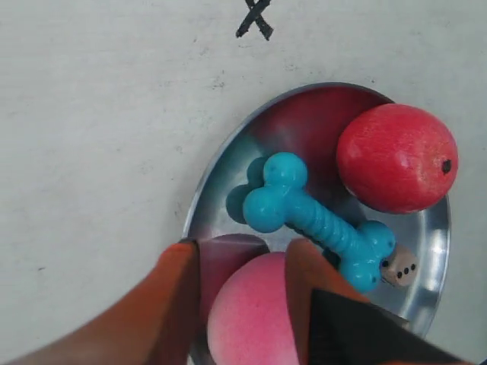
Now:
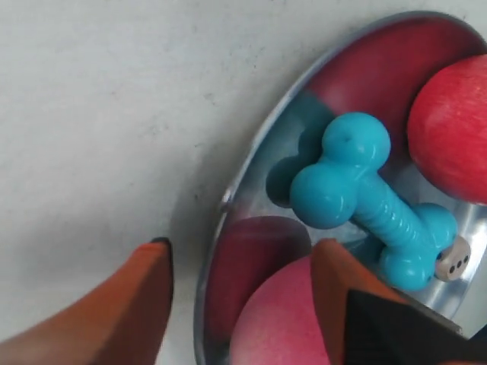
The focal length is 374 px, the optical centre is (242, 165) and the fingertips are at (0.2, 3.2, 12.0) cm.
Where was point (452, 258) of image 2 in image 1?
[397, 265]
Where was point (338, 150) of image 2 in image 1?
[269, 176]
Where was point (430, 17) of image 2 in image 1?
[332, 87]
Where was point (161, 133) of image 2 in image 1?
[149, 171]
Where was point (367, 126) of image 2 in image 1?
[287, 159]
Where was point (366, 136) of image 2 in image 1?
[287, 166]
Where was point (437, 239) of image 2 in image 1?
[375, 247]
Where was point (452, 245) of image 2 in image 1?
[394, 254]
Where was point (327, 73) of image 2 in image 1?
[258, 128]
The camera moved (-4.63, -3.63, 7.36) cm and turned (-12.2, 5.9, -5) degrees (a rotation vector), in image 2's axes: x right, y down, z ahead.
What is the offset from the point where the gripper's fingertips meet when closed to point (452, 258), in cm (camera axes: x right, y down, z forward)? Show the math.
Match in image 1: (397, 265)
Lens distortion: small
With the camera's turn undone = (397, 265) rotated by (12.2, -5.9, 5) degrees = (344, 192)
Shift in x = 344 - 452 = -108 px
Pixels from centre = 344 - 242 = 102 px
Depth = (focal length × move right - pixels from centre × move ahead) / shift = (374 × (-4.63) - 102 × 7.36) / (-108) = (-1731.62 - 750.72) / (-108) = -2482.34 / (-108) = 23.0 cm
Right of the camera ≈ 12.7 cm
Down from the camera ≈ 5.6 cm
Offset = (right, down, depth) - fingertips = (12.7, 5.6, 23.0) - (0.2, 3.2, 12.0) = (12.5, 2.4, 11.0) cm
Is that point where the fingertips would close? no
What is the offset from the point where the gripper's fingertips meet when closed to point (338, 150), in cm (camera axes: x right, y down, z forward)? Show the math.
Match in image 1: (269, 176)
Lens distortion: small
With the camera's turn undone = (269, 176) rotated by (12.2, -5.9, 5) degrees = (233, 96)
Shift in x = 233 - 338 = -105 px
Pixels from centre = 233 - 242 = -9 px
Depth = (focal length × move right - pixels from centre × move ahead) / shift = (374 × (-4.63) - (-9) × 7.36) / (-105) = (-1731.62 - (-66.24)) / (-105) = -1665.38 / (-105) = 15.9 cm
Right of the camera = (x - centre x) × depth / focal length = (338 - 242) × 15.9 / 374 = 4.1 cm
Down from the camera = (y - centre y) × depth / focal length = (150 - 165) × 15.9 / 374 = -0.6 cm
Offset = (right, down, depth) - fingertips = (4.1, -0.6, 15.9) - (0.2, 3.2, 12.0) = (3.9, -3.8, 3.9) cm
Is that point where the fingertips would close? no
